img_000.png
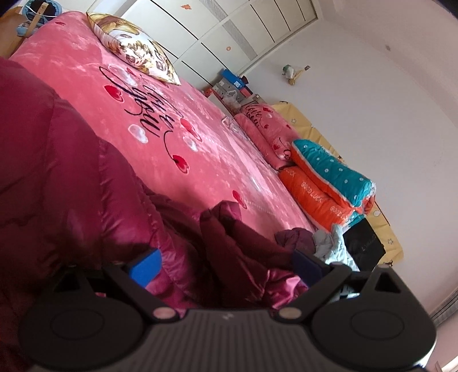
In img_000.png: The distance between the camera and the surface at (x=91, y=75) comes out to 30.1 cm.
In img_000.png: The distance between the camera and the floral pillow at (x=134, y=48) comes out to 44.9 cm.
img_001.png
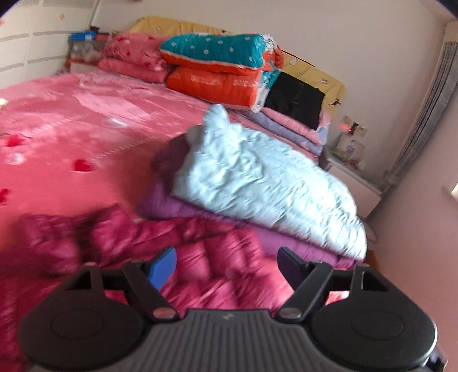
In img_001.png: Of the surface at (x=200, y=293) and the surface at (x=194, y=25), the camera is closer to the surface at (x=200, y=293).
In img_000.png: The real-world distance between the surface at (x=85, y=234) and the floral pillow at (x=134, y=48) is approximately 60.5 cm.
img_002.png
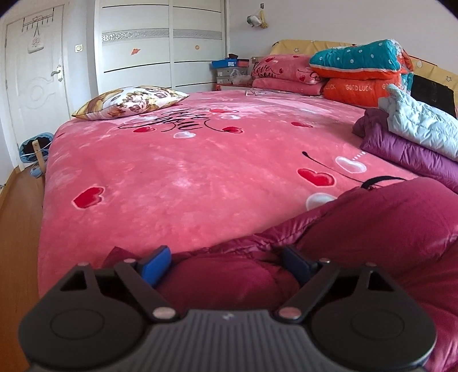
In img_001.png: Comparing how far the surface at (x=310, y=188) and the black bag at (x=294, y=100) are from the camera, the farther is the black bag at (x=294, y=100).
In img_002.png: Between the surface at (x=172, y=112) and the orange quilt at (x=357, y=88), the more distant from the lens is the orange quilt at (x=357, y=88).
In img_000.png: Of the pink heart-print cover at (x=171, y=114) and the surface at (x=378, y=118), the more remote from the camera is the surface at (x=378, y=118).
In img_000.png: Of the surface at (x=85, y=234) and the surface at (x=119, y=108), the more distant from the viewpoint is the surface at (x=119, y=108).
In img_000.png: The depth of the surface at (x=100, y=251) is 10.0 cm.
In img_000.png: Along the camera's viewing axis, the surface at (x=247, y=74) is 241.5 cm out.
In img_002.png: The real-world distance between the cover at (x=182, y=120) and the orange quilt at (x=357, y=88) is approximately 113.7 cm.
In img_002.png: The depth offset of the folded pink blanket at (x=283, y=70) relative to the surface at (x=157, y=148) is 103.9 cm.
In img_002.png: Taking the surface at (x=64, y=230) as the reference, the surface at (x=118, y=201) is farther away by 4.1 cm.
